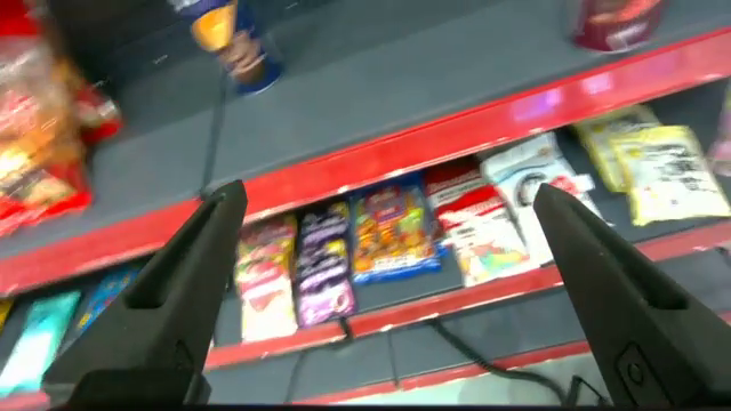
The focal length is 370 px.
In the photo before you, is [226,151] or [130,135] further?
[130,135]

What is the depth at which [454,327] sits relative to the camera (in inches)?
38.91

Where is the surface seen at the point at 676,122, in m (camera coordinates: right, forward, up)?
(0.580, 0.696, 0.171)

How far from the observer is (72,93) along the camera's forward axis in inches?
18.87

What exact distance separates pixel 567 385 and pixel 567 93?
2.862ft

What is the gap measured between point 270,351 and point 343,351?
1.135 feet

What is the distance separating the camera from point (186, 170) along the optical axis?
0.39m

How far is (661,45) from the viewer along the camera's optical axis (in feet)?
0.98

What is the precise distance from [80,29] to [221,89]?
234 millimetres

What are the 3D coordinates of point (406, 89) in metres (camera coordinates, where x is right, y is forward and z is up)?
(0.038, 0.360, 0.119)

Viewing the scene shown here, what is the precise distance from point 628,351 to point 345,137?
29.2 centimetres

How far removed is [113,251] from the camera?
40.6 centimetres

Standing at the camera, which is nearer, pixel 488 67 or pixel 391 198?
pixel 488 67

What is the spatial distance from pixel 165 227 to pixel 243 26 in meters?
0.22

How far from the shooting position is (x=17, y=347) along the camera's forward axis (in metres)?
0.86

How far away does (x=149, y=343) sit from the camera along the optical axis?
0.07 m

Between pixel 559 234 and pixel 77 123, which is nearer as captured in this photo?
pixel 559 234

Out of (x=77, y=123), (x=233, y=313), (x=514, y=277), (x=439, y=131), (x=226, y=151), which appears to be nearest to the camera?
(x=439, y=131)

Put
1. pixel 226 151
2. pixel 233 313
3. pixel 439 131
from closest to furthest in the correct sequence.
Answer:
pixel 439 131 < pixel 226 151 < pixel 233 313

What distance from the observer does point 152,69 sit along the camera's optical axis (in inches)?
22.12

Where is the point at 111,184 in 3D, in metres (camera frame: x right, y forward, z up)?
(-0.295, 0.429, 0.034)

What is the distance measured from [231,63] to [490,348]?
2.855ft

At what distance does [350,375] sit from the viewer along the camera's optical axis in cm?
100.1
